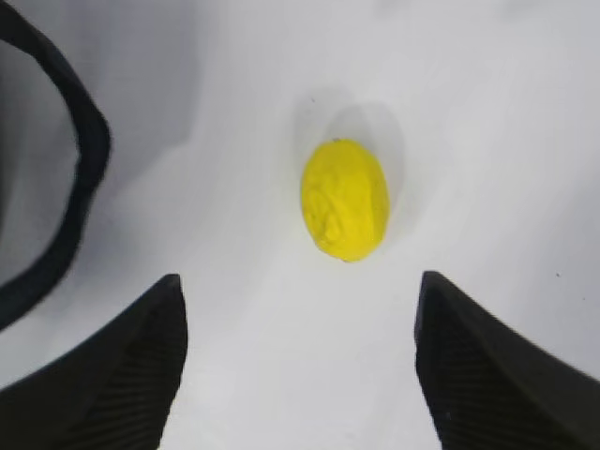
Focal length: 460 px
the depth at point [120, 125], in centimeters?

33.8 cm

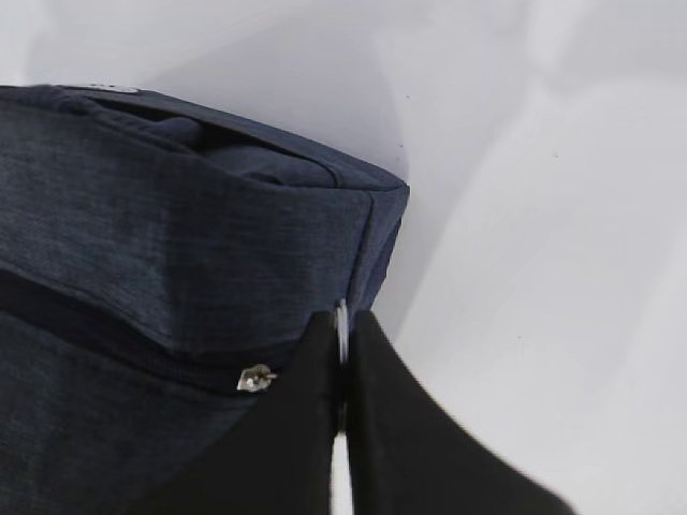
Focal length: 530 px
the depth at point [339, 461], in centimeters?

28.3 cm

